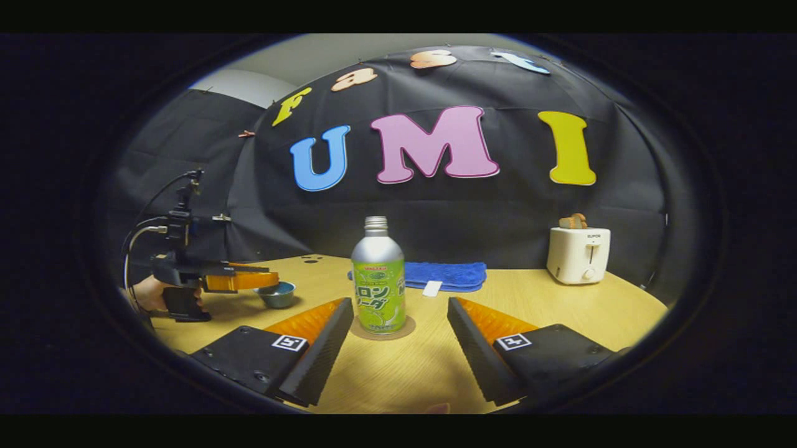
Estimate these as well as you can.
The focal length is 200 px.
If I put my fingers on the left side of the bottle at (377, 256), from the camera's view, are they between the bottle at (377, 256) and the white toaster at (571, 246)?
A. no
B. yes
A
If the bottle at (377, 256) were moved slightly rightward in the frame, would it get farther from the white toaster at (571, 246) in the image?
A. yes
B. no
B
